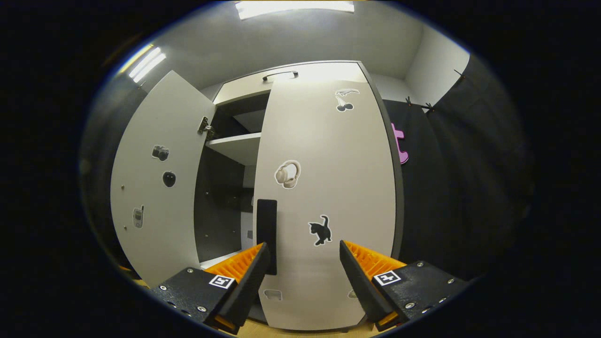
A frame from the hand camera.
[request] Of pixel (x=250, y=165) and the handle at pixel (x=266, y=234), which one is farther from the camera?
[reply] Pixel (x=250, y=165)
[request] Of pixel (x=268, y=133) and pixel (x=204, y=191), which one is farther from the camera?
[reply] Pixel (x=204, y=191)
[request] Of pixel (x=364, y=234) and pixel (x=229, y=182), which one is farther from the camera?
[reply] Pixel (x=229, y=182)
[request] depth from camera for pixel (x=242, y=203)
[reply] 56.9 centimeters
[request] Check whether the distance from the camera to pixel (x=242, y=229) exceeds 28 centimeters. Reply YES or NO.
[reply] YES
